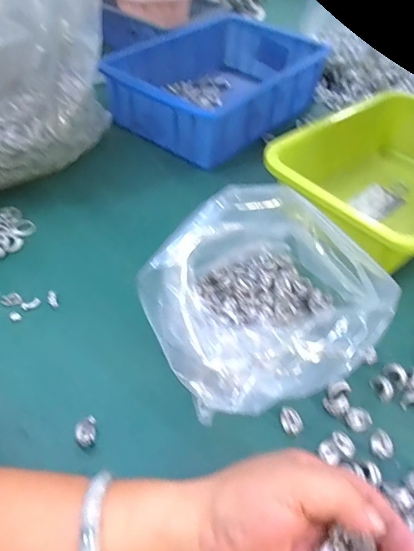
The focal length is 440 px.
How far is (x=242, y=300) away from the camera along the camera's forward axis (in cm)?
38.6

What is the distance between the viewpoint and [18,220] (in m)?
0.471

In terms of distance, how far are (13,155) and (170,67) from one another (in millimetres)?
339

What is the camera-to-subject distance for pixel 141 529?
218 millimetres

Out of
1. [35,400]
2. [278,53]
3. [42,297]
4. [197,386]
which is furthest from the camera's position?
[278,53]

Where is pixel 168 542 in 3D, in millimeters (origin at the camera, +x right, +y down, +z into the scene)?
(-19, 133, 217)

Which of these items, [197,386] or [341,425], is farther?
[341,425]

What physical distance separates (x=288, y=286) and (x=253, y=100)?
0.272 metres

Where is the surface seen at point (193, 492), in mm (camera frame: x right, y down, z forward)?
(-7, 113, 226)

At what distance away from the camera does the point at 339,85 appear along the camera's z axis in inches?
27.92

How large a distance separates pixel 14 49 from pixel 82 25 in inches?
3.24

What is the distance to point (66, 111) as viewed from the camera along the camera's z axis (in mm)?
441

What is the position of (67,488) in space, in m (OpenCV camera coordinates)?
(-0.079, 0.121, 0.247)

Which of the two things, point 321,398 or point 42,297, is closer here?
point 321,398

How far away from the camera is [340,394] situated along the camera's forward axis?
34.2cm

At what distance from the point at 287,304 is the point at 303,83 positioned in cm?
39.9

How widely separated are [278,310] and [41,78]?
1.050ft

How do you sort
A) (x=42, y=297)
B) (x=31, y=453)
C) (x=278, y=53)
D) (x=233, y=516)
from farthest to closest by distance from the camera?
(x=278, y=53) > (x=42, y=297) > (x=31, y=453) > (x=233, y=516)

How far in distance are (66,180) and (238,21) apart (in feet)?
1.339

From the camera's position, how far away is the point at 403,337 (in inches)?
15.25

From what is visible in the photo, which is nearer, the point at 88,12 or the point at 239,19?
the point at 88,12

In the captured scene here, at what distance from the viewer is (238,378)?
0.919 ft

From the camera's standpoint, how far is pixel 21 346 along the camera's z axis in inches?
14.60
